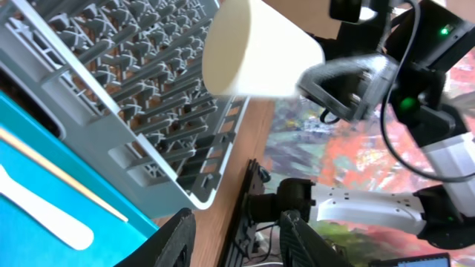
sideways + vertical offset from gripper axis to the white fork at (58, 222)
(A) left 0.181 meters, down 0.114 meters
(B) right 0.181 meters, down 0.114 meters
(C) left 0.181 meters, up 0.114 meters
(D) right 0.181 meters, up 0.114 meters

A

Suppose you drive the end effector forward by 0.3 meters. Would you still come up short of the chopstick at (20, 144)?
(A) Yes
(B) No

B

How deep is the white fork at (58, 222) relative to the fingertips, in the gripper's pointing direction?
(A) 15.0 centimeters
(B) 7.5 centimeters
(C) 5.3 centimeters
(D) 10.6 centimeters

D

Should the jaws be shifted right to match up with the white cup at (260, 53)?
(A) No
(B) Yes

B

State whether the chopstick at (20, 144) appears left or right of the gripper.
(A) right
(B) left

B

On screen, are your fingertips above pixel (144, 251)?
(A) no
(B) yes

B

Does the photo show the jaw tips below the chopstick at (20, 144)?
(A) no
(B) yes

B

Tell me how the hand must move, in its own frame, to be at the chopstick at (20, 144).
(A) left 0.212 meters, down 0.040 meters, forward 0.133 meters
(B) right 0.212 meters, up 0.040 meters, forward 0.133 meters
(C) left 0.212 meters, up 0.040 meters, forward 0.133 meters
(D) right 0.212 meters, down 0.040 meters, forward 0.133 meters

A

